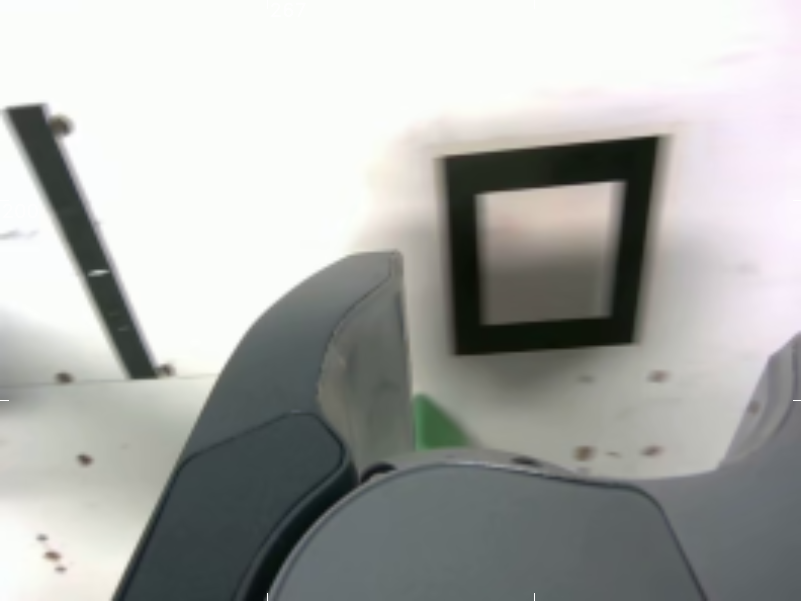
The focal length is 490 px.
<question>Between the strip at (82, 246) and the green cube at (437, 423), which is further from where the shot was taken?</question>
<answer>the green cube</answer>
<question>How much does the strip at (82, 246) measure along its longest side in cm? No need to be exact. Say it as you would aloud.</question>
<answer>fifteen centimetres</answer>
